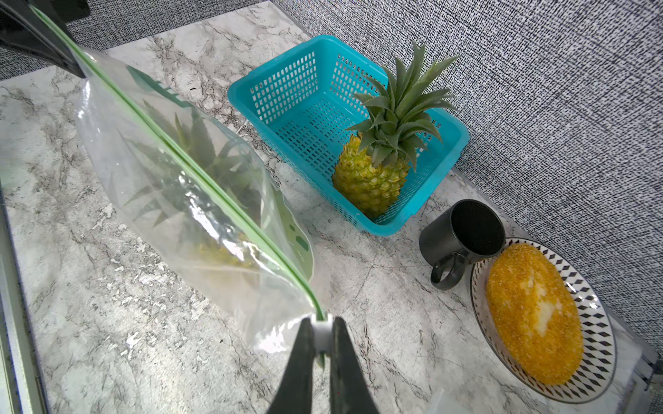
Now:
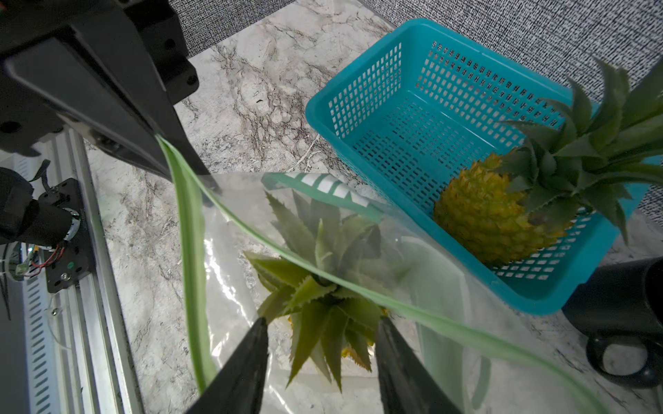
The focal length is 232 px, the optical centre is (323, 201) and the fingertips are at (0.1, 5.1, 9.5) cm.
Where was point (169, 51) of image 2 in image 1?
[80, 9]
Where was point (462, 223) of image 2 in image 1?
[343, 179]
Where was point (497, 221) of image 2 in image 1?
[359, 171]
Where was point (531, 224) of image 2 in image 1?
[374, 168]
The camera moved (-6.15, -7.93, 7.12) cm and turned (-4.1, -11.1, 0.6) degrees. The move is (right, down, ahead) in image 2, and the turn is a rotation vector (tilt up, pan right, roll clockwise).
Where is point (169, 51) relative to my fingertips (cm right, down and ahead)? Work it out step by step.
Same point in image 1: (80, 9)
Lens distortion: small, but non-square pixels can throw off triangulation
Estimated depth ≈ 13.7 cm
Right of the camera ≈ -9.1 cm
Down from the camera ≈ -8.2 cm
From the fingertips = (right, down, depth) − fingertips = (-9.1, -8.2, 13.7) − (0.1, 5.1, 9.5) = (-9.2, -13.3, 4.2) cm
Between the fingers? no
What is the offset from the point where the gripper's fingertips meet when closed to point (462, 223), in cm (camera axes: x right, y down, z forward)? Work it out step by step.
Same point in image 1: (343, 179)
Lens distortion: small
With the camera's turn undone = (343, 179) rotated by (4.1, 11.1, -0.6) degrees = (390, 160)
Shift in x = 390 − 462 = -72 px
Pixels from centre = 390 − 323 = 67 px
Depth = (focal length × move right − pixels from centre × move ahead) / shift = (232 × (-6.15) − 67 × 7.12) / (-72) = (-1426.8 − 477.04) / (-72) = -1903.84 / (-72) = 26.4 cm
Right of the camera = (x − centre x) × depth / focal length = (462 − 323) × 26.4 / 232 = 15.8 cm
Down from the camera = (y − centre y) × depth / focal length = (223 − 201) × 26.4 / 232 = 2.5 cm
From the fingertips = (right, down, depth) − fingertips = (15.8, 2.5, 26.4) − (0.1, 5.1, 9.5) = (15.7, -2.6, 16.9) cm
Between the fingers? no
